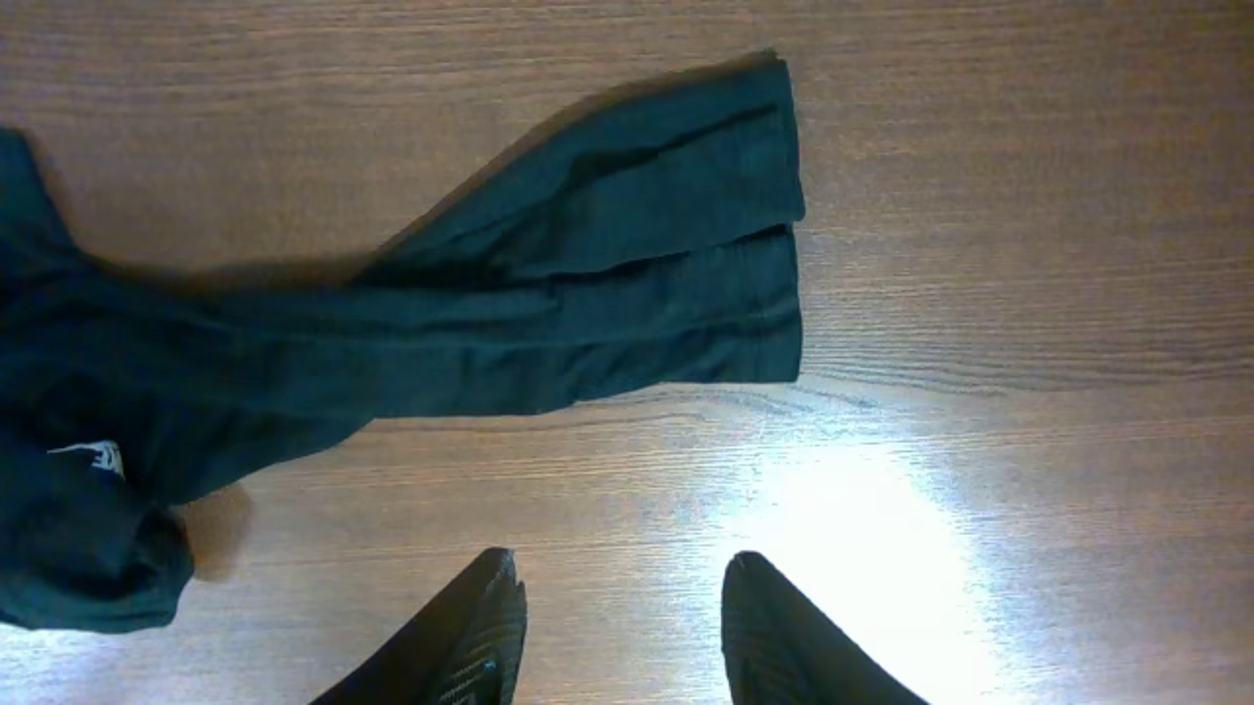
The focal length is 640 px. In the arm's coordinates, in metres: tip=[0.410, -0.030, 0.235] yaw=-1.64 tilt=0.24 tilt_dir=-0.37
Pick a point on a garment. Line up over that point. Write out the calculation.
Garment: at (594, 284)
Where the gripper would land: (590, 329)
Error right in the picture ≈ 0.002 m
Error up in the picture ≈ 0.023 m
Picture right, in the arm's axes = (cos(yaw), sin(yaw)) = (cos(-1.64), sin(-1.64)) = (-0.069, -0.998)
Picture up, in the arm's axes = (-sin(yaw), cos(yaw)) = (0.998, -0.069)
Move = error right × picture right + error up × picture up = 0.002 × (-0.069, -0.998) + 0.023 × (0.998, -0.069) = (0.023, -0.004) m
New position = tip + move = (0.410, -0.030) + (0.023, -0.004) = (0.433, -0.034) m
Length of the move = √(0.023² + (-0.004)²) = 0.023 m
Lined up before moving (within 0.02 m)? 0.023 ≥ 0.02, so no
